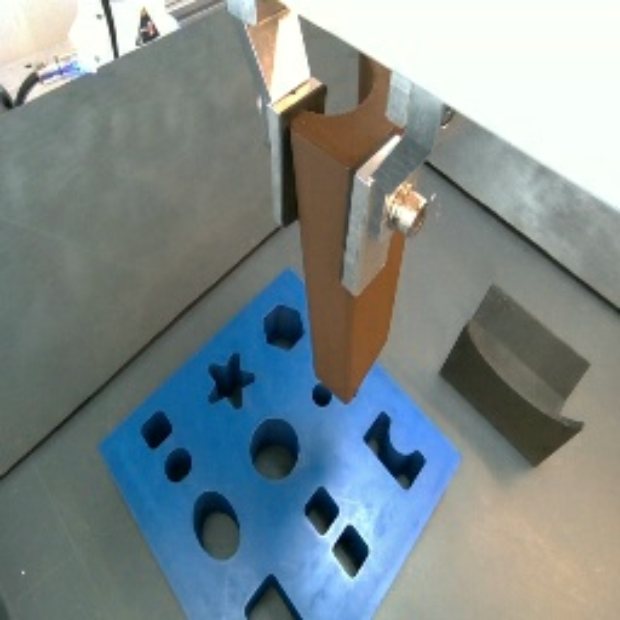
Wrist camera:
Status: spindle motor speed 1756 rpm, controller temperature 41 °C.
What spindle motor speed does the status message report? The reported spindle motor speed is 1756 rpm.
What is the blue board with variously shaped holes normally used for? It is normally used for inserting pieces into holes of matching shape.
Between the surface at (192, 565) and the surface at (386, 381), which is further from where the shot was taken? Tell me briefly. I'd go with the surface at (386, 381).
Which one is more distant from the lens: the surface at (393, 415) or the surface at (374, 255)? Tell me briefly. I'd go with the surface at (393, 415).
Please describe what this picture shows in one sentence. A robot gripper holds a long brown block with a curved notch above a blue board containing holes of various shapes, while a dark block with a curved hollow rests on the grey surface to the right.
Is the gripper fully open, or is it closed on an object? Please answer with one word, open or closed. Closed
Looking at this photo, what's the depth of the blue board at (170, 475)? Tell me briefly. 0.332 meters or so.
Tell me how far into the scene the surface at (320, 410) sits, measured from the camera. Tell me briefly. It's roughly 0.352 meters from the lens.
